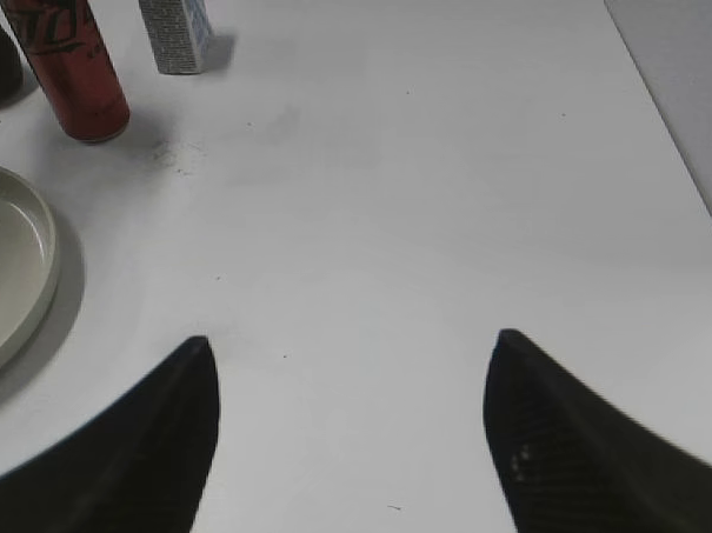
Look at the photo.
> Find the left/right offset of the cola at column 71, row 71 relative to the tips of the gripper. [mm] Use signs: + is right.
-209
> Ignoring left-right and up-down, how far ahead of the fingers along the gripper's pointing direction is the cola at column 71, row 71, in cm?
36.8
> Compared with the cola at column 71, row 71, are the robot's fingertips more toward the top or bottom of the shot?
bottom
